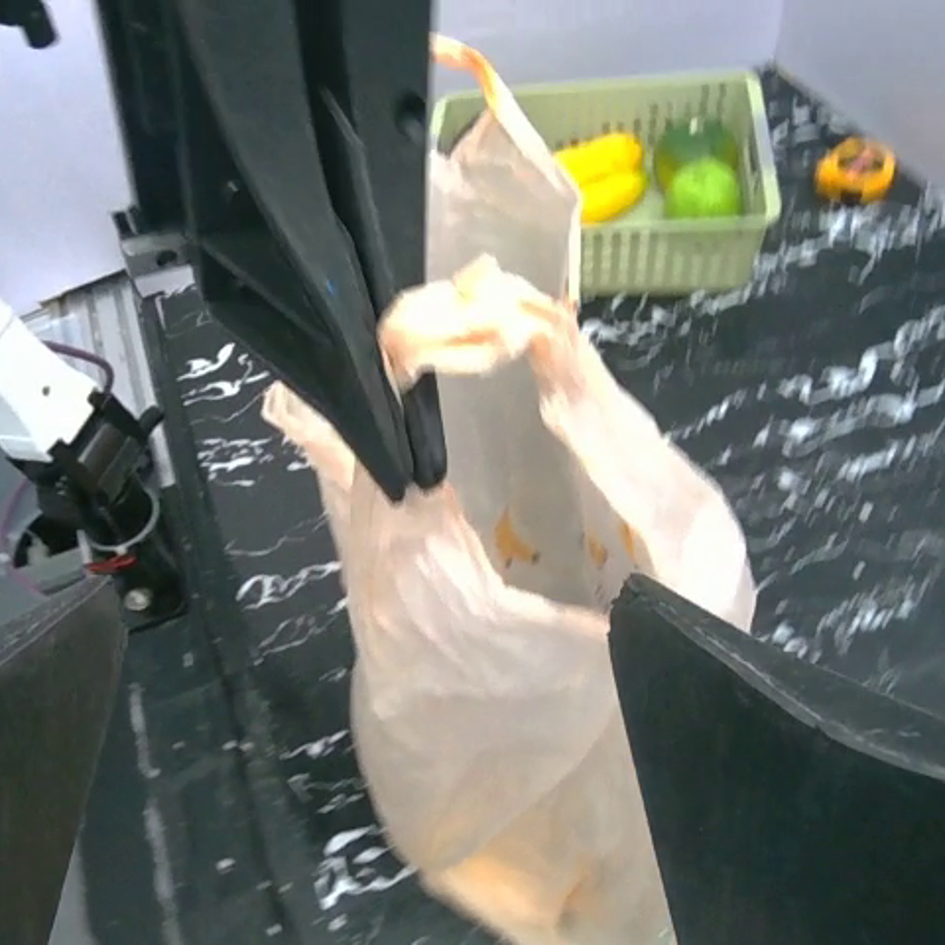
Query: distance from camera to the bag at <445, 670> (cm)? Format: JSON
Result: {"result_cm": 24.9}
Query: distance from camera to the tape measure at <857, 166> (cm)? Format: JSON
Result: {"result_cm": 77.0}
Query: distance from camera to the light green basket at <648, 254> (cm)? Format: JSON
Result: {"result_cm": 71.5}
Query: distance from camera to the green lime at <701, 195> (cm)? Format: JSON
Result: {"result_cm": 72.5}
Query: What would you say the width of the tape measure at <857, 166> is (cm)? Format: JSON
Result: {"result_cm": 6.4}
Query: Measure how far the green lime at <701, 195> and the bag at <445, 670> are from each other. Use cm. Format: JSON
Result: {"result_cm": 61.8}
